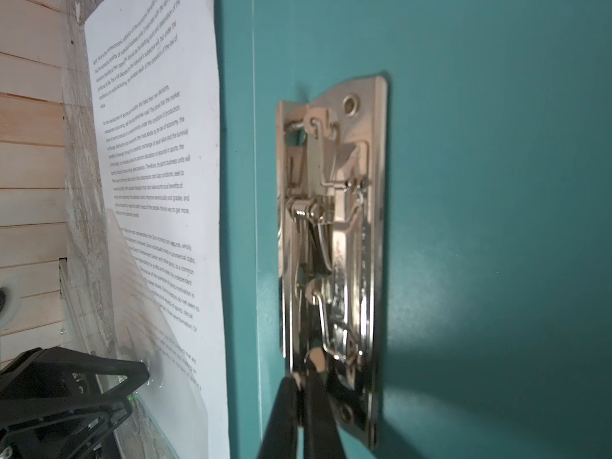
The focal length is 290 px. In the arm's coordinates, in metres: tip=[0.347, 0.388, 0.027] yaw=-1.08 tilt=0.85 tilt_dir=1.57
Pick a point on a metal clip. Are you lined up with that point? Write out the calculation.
Metal clip: pixel (331, 132)
Going straight down, the gripper lands at: (312, 377)
Offset right in the picture ≈ 0.011 m
Offset up in the picture ≈ 0.077 m
Picture right, in the arm's axes = (cos(yaw), sin(yaw)) = (cos(-1.08), sin(-1.08)) = (0.471, -0.882)
Picture up, in the arm's axes = (-sin(yaw), cos(yaw)) = (0.882, 0.471)
Move = offset right × picture right + offset up × picture up = 0.011 × (0.471, -0.882) + 0.077 × (0.882, 0.471) = (0.073, 0.027) m
New position = tip + move = (0.347, 0.388) + (0.073, 0.027) = (0.420, 0.415) m
Distance to move = √(0.073² + 0.027²) = 0.078 m
Lined up (within 0.02 m)? 0.078 ≥ 0.02, so no
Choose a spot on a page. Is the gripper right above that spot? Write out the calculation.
Page: pixel (149, 30)
Going straight down, the gripper lands at: (312, 377)
Offset right in the picture ≈ -0.127 m
Offset up in the picture ≈ 0.152 m
Picture right, in the arm's axes = (cos(yaw), sin(yaw)) = (cos(-1.08), sin(-1.08)) = (0.471, -0.882)
Picture up, in the arm's axes = (-sin(yaw), cos(yaw)) = (0.882, 0.471)
Move = offset right × picture right + offset up × picture up = -0.127 × (0.471, -0.882) + 0.152 × (0.882, 0.471) = (0.074, 0.184) m
New position = tip + move = (0.347, 0.388) + (0.074, 0.184) = (0.421, 0.572) m
Distance to move = √(0.074² + 0.184²) = 0.198 m
Lined up (within 0.02 m)? 0.198 ≥ 0.02, so no
